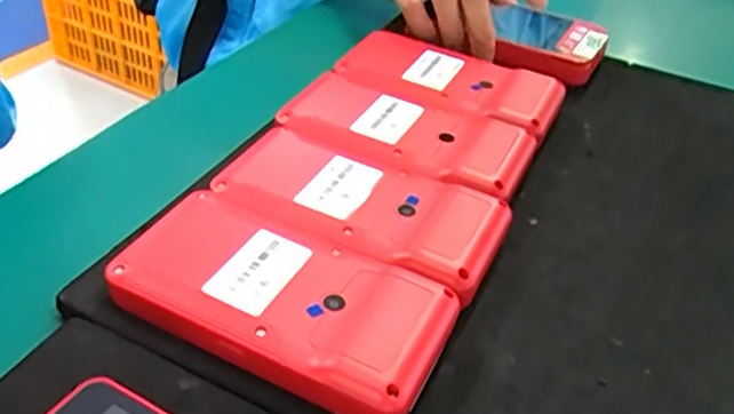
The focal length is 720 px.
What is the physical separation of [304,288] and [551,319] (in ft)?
0.335

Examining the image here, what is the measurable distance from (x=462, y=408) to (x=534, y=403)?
0.027 m

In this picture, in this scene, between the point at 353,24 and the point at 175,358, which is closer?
the point at 175,358

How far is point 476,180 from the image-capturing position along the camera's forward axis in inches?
12.54

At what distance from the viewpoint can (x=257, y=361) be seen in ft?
0.792

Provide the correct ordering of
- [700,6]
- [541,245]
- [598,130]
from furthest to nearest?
1. [700,6]
2. [598,130]
3. [541,245]

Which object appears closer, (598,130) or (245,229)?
(245,229)

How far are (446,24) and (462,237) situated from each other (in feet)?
0.645

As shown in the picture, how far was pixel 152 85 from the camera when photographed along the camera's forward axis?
1.737 metres

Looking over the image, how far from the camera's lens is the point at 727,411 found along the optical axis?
26.2 centimetres

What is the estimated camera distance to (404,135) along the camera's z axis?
1.160ft

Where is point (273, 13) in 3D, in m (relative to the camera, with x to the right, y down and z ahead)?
(-0.093, -0.194, 0.721)

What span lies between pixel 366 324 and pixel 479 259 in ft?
0.188

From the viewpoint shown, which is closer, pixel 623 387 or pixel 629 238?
pixel 623 387

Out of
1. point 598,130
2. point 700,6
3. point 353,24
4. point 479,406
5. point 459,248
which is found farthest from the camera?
point 700,6

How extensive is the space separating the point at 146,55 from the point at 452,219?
1.541m

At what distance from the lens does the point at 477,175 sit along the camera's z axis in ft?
1.059

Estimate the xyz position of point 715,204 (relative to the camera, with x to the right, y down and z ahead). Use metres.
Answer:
(0.172, -0.001, 0.356)

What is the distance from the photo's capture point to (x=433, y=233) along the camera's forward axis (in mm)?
289

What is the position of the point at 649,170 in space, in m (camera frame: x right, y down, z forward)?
(0.145, -0.018, 0.369)

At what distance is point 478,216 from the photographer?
301 millimetres

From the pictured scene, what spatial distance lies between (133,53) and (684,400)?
1661mm

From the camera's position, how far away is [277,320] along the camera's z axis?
0.248 meters
